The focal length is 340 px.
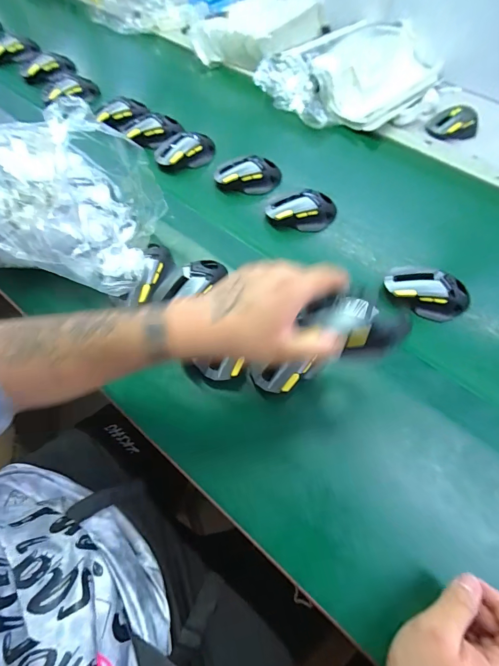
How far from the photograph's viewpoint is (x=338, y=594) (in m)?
0.331

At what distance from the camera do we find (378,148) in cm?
66.9

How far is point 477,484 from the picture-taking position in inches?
14.68

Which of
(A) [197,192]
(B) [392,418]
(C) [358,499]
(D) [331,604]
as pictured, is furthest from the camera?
(A) [197,192]

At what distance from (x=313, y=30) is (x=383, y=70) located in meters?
0.194

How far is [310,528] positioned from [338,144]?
2.217 ft

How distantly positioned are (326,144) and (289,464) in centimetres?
62.0

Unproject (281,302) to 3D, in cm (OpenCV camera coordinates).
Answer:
(2.7, -2.5, 28.5)

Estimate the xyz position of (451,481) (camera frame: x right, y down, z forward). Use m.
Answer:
(0.223, 0.163, 0.375)

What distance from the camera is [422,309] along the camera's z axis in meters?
0.471

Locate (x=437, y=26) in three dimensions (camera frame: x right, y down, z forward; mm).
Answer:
(425, -693, 768)

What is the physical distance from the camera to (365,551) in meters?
0.348

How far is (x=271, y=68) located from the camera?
0.675 m

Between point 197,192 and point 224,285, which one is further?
point 197,192

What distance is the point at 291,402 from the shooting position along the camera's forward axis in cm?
42.5

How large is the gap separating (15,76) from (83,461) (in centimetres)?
82.6

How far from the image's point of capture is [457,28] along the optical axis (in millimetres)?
772

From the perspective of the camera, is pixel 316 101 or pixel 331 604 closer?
pixel 331 604

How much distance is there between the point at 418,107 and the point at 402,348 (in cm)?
54.1

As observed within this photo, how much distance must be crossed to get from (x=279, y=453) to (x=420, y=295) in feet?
0.925

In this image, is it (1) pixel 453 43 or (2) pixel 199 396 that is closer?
(2) pixel 199 396

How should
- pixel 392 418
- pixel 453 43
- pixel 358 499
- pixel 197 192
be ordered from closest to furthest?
1. pixel 358 499
2. pixel 392 418
3. pixel 197 192
4. pixel 453 43

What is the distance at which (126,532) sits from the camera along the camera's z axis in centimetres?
41.1
